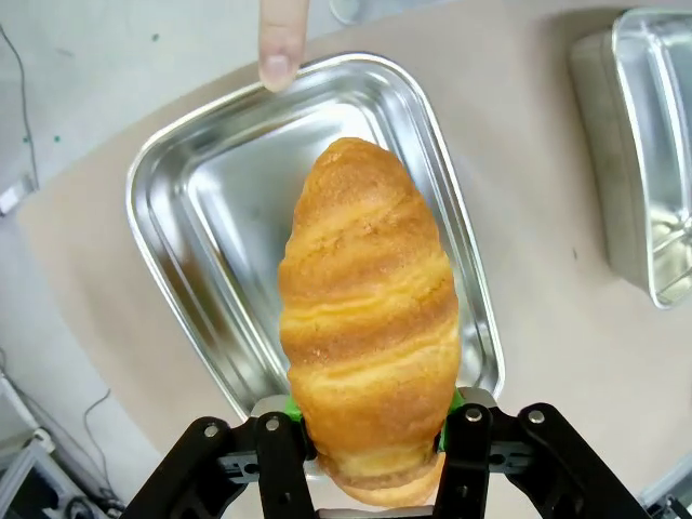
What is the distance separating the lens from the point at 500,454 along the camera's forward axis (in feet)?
0.318

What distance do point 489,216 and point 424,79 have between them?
0.086 m

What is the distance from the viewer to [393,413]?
0.334ft

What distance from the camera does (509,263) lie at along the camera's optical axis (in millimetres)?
226

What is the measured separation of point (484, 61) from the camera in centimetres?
18.8

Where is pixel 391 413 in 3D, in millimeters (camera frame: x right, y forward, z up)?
(13, 102, -41)

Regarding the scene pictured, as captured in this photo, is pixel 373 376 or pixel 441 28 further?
pixel 441 28

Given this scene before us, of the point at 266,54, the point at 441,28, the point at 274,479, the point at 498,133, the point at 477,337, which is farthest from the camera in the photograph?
the point at 477,337

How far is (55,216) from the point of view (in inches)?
7.19

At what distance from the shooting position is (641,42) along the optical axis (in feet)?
0.609

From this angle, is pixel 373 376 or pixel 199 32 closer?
pixel 373 376

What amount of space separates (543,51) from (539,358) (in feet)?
0.673

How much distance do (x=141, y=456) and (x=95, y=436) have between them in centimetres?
20.2

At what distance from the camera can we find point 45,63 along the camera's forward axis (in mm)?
821

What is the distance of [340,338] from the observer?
0.102 m

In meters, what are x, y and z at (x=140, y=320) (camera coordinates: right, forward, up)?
(-0.122, 0.208, -0.033)

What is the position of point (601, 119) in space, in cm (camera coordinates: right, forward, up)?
(14.7, 18.1, 8.4)

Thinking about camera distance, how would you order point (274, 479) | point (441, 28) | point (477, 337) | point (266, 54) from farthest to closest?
point (477, 337) > point (441, 28) > point (266, 54) > point (274, 479)

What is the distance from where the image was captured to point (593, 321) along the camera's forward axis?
0.251 metres

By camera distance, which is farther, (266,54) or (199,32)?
(199,32)

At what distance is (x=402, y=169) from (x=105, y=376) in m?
0.228

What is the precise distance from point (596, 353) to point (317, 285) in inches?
10.49

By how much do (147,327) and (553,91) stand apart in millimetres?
280
